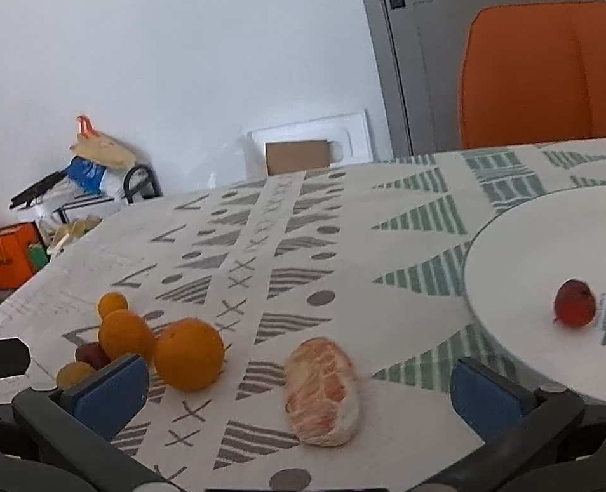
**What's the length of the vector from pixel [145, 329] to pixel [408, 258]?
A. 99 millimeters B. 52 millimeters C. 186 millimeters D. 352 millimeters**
C

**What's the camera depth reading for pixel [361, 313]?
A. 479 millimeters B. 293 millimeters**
B

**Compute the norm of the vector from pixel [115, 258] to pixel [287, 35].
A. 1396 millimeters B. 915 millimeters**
A

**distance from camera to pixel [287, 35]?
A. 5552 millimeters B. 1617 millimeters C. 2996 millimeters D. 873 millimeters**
B

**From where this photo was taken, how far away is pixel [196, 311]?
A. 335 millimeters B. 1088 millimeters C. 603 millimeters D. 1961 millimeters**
A

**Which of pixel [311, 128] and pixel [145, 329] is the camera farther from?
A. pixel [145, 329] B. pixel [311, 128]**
B

